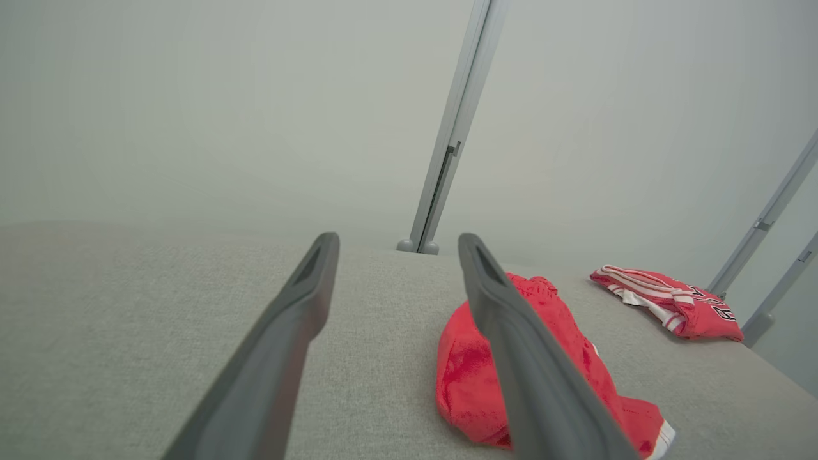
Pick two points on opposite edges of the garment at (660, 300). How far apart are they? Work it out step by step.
Physical size ≈ 24.6 cm
Edge pixels: (592, 273), (742, 333)
Size in pixels = √((742 - 592)² + (333 - 273)²) = 162 px
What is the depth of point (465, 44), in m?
0.608
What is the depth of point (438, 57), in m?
0.610
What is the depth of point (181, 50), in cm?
53.7
